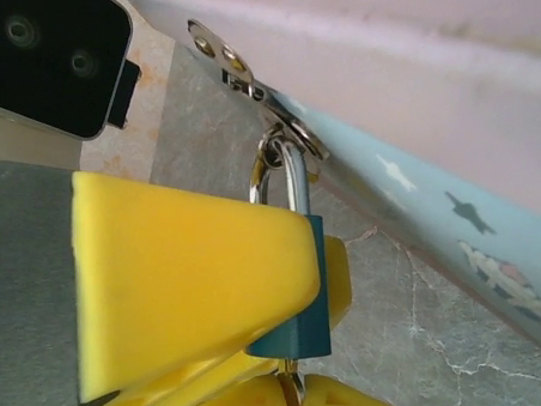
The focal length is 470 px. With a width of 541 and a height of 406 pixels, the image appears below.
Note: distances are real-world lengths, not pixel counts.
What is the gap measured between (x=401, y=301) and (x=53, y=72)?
0.511 ft

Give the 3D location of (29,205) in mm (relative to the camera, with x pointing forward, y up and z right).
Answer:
(77, 0, -39)

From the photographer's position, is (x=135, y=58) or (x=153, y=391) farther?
(x=135, y=58)

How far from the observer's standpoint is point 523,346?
148mm

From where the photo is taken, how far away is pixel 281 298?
0.241ft

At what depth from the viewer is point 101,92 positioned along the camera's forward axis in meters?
0.145

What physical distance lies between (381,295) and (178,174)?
13.33 inches

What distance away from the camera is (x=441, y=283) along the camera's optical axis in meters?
0.182

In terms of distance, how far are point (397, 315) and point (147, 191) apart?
15.5cm

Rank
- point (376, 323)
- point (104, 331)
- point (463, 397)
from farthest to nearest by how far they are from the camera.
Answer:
point (376, 323) → point (463, 397) → point (104, 331)

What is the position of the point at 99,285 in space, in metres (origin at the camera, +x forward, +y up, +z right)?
(0.067, -0.012, -0.024)

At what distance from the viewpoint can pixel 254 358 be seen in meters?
0.095

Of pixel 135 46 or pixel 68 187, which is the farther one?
pixel 135 46

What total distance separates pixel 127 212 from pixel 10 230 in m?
0.022

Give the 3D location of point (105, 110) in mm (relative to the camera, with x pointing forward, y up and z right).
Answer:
(148, 28, -50)

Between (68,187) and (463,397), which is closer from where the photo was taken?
(68,187)

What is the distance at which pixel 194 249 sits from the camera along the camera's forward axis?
7.2 centimetres

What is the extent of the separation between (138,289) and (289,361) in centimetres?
3.1

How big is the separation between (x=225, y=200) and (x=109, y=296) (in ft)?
0.075

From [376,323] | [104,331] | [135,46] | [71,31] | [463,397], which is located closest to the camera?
[104,331]

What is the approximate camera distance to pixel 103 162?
0.640 m

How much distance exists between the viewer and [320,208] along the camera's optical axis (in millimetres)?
265

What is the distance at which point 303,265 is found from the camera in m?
0.076
